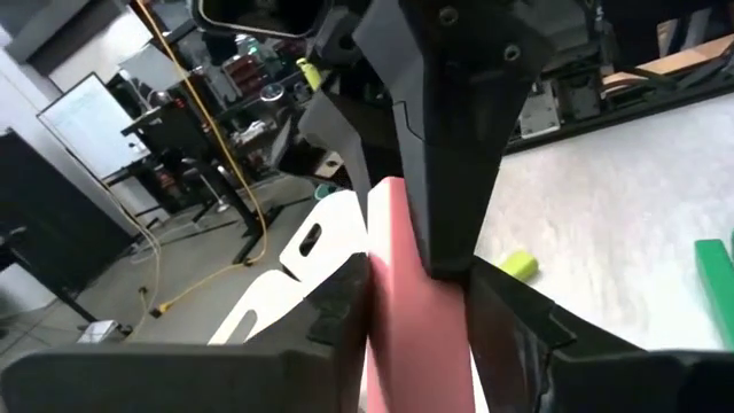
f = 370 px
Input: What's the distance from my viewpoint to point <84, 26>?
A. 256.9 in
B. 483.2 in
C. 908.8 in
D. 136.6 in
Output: D
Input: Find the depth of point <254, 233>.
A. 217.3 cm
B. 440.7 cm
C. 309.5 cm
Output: C
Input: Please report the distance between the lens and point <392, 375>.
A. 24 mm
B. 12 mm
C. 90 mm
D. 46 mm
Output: C
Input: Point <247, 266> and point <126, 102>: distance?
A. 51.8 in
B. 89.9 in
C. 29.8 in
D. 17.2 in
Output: B
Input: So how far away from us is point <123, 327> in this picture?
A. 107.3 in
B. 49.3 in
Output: A
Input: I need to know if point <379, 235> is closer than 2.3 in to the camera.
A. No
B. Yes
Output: A
